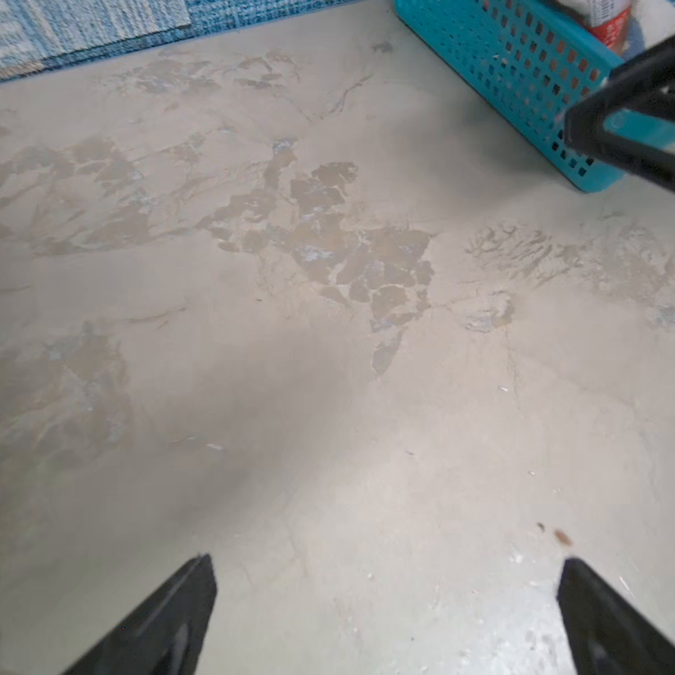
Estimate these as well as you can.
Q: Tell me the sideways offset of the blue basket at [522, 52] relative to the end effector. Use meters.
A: right 0.113 meters
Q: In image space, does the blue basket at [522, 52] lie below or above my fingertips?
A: above
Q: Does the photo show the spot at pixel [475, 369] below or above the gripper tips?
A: above
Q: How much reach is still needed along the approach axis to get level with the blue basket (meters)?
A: ~0.299 meters
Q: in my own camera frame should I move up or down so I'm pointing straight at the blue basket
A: up
